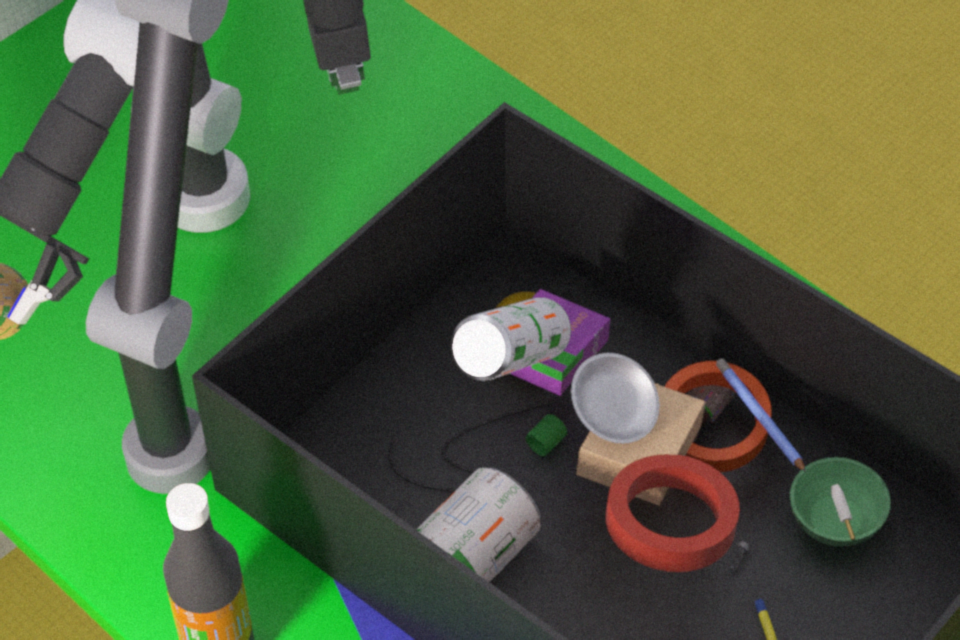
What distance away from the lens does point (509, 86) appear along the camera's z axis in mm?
2210

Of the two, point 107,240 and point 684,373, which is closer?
point 684,373

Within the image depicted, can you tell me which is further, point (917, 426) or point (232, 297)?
point (232, 297)

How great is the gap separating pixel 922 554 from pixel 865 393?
0.15 metres

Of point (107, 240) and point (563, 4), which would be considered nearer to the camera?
point (107, 240)

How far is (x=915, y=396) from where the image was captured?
71.50 inches

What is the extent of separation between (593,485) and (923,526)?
0.942 feet

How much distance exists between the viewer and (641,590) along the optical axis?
72.43 inches

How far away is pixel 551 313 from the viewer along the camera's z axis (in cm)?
181.8

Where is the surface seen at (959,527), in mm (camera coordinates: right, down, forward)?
(414, 179, 1874)

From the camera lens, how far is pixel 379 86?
7.260 ft

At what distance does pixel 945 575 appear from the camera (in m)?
1.84

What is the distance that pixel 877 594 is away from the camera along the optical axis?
183.4 cm

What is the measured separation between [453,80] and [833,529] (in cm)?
64.1

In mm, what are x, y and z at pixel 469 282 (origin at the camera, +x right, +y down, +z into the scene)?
(-10, -35, 2049)

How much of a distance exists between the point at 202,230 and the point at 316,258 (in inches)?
4.54

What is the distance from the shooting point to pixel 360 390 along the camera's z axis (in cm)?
197.3

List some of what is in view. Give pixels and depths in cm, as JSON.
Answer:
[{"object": "bowl", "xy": [615, 398], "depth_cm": 183.6}]
